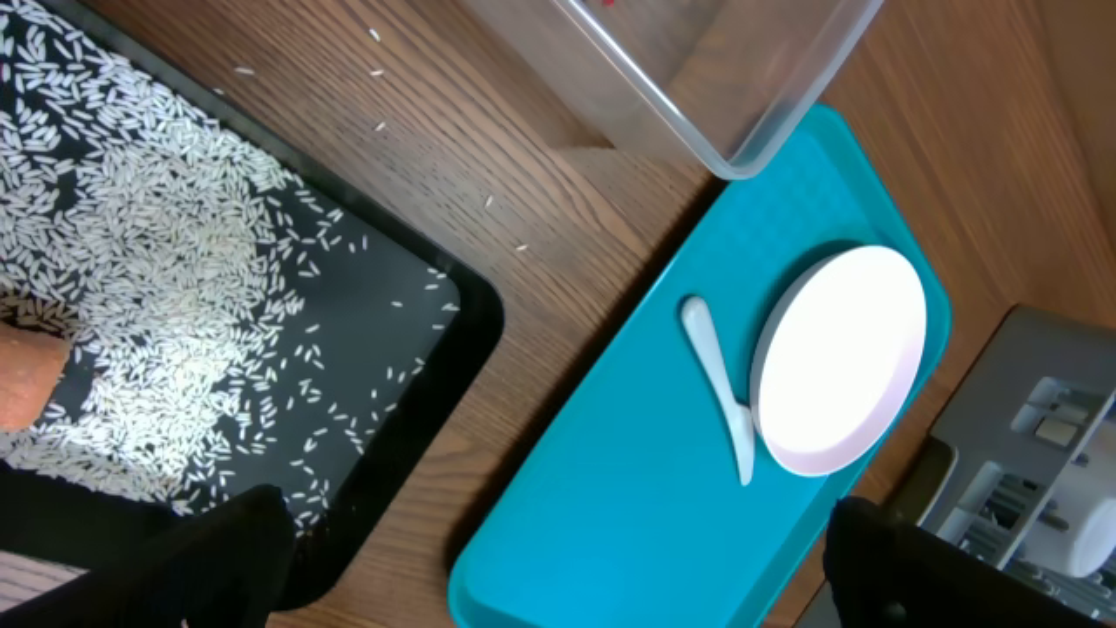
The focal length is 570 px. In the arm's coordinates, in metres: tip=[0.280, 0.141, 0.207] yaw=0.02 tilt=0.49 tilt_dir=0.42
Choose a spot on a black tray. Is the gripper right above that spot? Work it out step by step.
Black tray: pixel (79, 525)
Spot straight below the gripper: (365, 277)
Offset right in the picture: about -0.126 m
Offset up in the picture: about -0.093 m
Picture right, in the arm's axes = (cos(yaw), sin(yaw)) = (cos(0.02), sin(0.02)) = (1.000, 0.020)
Picture up, in the arm's axes = (-sin(yaw), cos(yaw)) = (-0.020, 1.000)
Move = offset right * picture right + offset up * picture up = -0.126 * (1.000, 0.020) + (-0.093) * (-0.020, 1.000) = (-0.124, -0.096) m
New position = tip + move = (0.280, 0.141) + (-0.124, -0.096) = (0.156, 0.045) m
Distance to move = sqrt((-0.124)^2 + (-0.096)^2) = 0.157 m
Lined up (within 0.02 m)? 0.157 >= 0.02, so no
